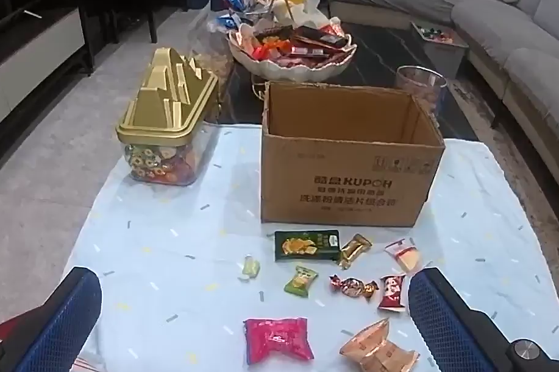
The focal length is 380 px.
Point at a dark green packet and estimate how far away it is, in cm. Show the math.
Location: (321, 243)
Opposite edges: (275, 245), (339, 245)
Size in pixels = 339 - 275 = 64 px
Real size ~ 8.7 cm
Depth = focal length * real size / size in pixels = 380 * 8.7 / 64 = 51.7 cm
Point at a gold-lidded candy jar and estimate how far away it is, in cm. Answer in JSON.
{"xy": [166, 136], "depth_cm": 53.2}
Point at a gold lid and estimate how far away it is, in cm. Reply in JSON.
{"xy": [175, 92], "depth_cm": 56.1}
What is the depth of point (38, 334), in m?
0.069
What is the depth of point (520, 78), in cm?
115.1
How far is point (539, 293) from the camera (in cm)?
40.8
